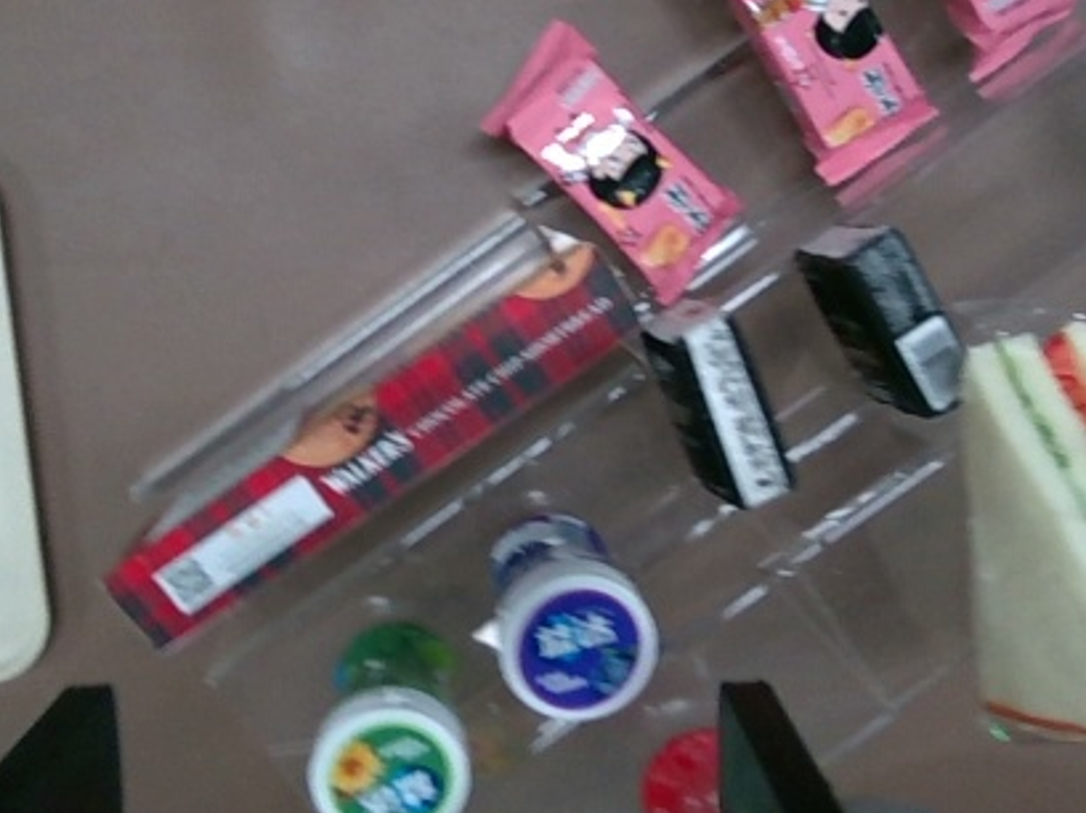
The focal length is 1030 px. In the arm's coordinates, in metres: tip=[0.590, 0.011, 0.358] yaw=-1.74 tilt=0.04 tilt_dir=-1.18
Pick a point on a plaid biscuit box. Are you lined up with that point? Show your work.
Plaid biscuit box: pixel (386, 442)
Spot straight below the gripper: (448, 409)
Gap right in the image ≈ -0.024 m
Gap up in the image ≈ -0.012 m
Image right, in the arm's axes = (cos(yaw), sin(yaw)) = (cos(-1.74), sin(-1.74)) = (-0.168, -0.986)
Image up, in the arm's axes = (-sin(yaw), cos(yaw)) = (0.986, -0.168)
Move = gap right × image right + gap up × image up = -0.024 × (-0.168, -0.986) + (-0.012) × (0.986, -0.168) = (-0.008, 0.026) m
Target = tip + move = (0.590, 0.011) + (-0.008, 0.026) = (0.582, 0.037) m
Distance to move = √((-0.008)² + 0.026²) = 0.027 m
Lined up (within 0.02 m)? 0.027 ≥ 0.02, so no
